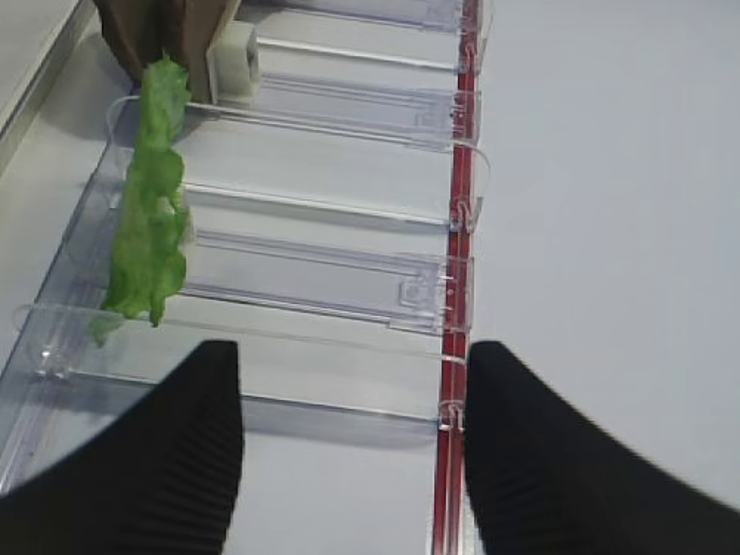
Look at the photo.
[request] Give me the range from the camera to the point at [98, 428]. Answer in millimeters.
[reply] Maybe 291 mm.
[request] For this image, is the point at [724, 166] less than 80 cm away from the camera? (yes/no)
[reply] Yes
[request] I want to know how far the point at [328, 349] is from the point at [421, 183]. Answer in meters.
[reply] It comes to 0.108 m.
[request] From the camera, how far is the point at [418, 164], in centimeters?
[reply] 38.1 cm.
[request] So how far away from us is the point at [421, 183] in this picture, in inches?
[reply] Estimated at 14.7 in.
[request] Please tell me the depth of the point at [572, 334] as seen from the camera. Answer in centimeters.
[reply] About 33.3 cm from the camera.
